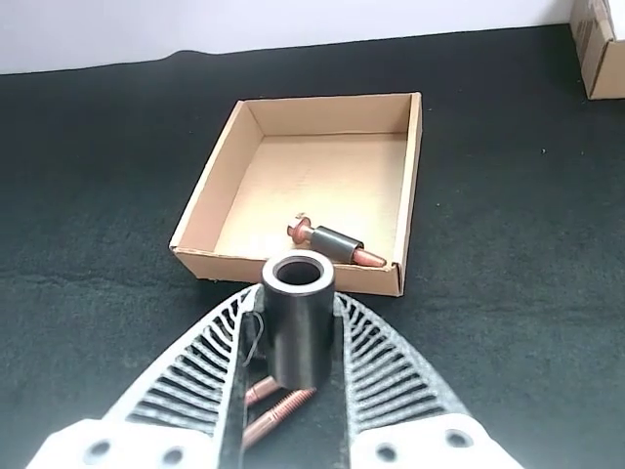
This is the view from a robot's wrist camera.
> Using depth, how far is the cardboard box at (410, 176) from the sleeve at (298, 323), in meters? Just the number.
0.199
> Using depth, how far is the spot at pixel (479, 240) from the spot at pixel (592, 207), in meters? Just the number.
0.076
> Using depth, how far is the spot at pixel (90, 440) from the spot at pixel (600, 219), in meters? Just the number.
0.309
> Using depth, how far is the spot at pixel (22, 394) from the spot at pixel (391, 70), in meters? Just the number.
0.407
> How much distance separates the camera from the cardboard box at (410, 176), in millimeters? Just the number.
292
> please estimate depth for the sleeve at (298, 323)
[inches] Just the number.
4.5
